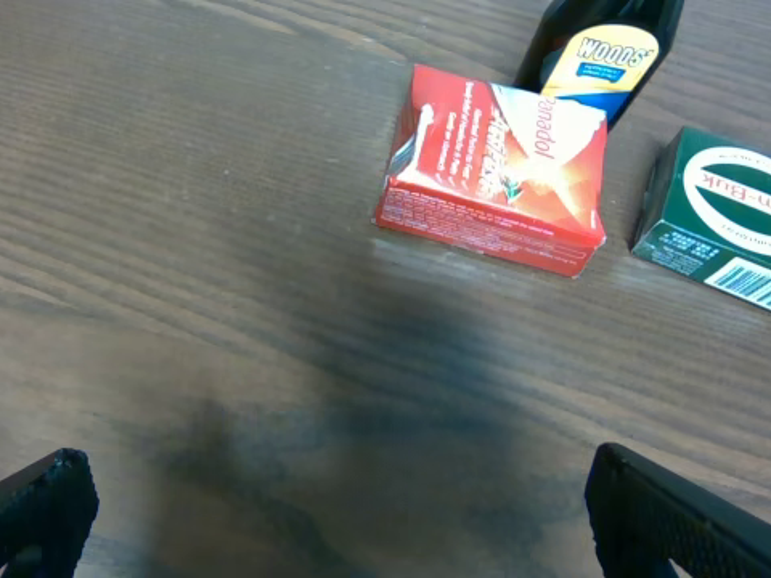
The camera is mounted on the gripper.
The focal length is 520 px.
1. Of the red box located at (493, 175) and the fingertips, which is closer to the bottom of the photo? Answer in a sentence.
The fingertips are closer to the bottom edge than the red box located at (493, 175).
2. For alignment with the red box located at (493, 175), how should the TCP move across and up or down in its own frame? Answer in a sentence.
Aligning the claw with the red box located at (493, 175) in the gripper's own frame takes 0.064 m to the right and 0.024 m up.
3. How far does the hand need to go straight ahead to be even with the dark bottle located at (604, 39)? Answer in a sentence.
It's 0.154 m.
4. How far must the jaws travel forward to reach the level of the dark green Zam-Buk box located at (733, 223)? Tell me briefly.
Looks like 0.126 m.
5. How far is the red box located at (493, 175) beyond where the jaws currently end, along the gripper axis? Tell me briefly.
Around 0.128 m to go.
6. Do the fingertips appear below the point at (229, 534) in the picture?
No.
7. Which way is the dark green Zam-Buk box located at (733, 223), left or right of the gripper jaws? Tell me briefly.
From what I can see, right.
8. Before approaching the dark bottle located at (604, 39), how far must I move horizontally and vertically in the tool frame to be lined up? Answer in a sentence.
Go 0.108 m to the right and 0.071 m up.
